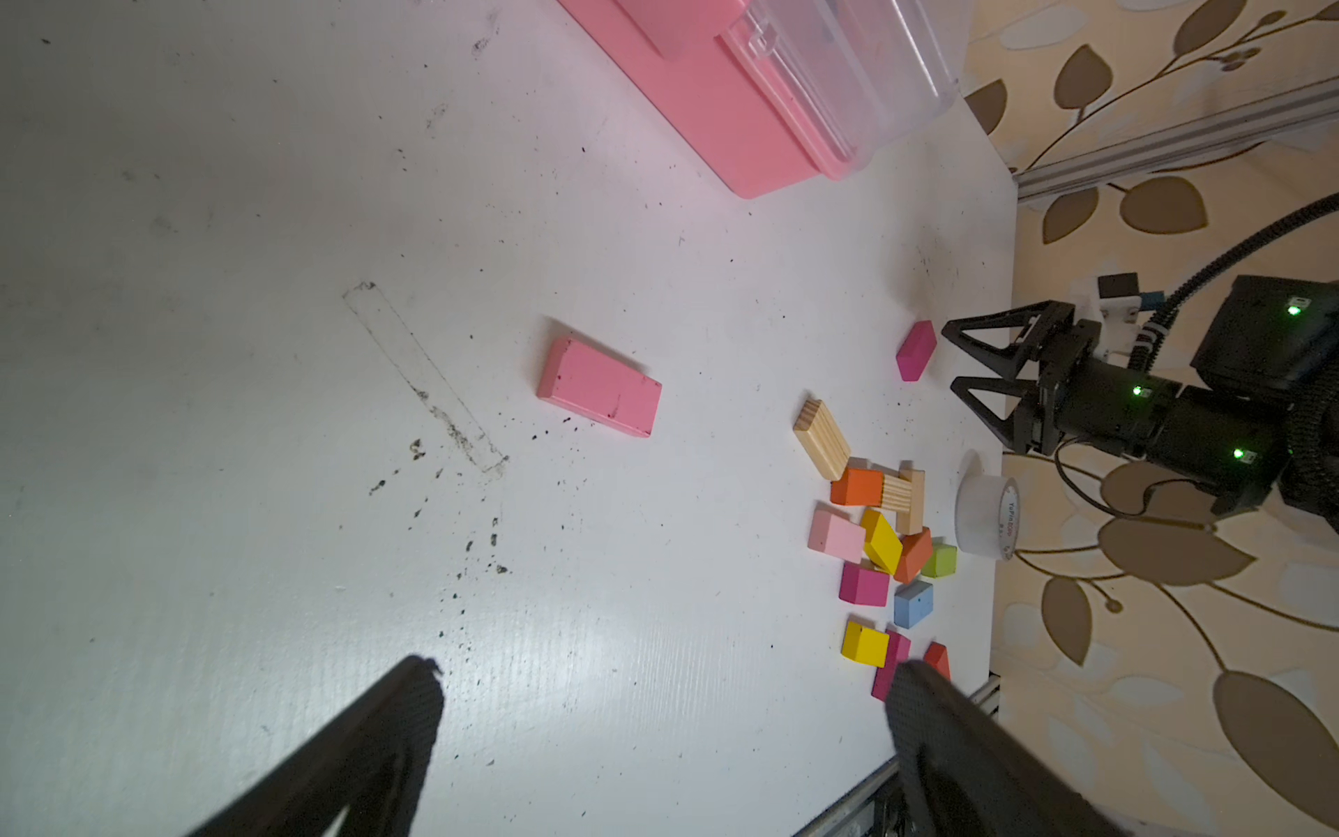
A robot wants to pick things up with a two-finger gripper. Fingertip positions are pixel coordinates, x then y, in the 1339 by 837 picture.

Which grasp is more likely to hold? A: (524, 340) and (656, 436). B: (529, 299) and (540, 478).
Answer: A

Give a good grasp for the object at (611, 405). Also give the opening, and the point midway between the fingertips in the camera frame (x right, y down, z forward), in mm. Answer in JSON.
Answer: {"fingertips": [[584, 444], [610, 341]], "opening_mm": 51, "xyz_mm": [-35, -12, 236]}

